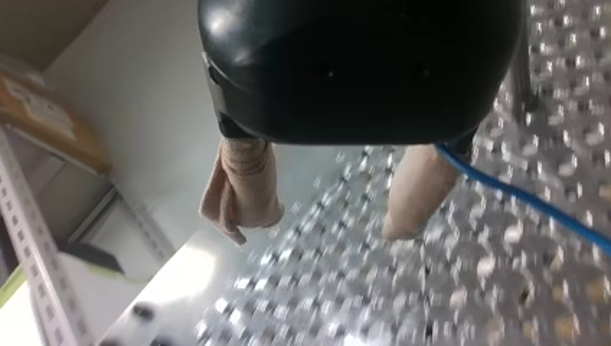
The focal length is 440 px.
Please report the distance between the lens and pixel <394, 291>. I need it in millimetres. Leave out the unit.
219
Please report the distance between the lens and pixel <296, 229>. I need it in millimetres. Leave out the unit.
260
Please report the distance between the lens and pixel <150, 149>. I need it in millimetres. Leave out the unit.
1452
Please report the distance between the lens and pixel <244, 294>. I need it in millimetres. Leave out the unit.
256
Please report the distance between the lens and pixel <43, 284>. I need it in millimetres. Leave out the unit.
687
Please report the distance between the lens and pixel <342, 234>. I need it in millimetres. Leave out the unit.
246
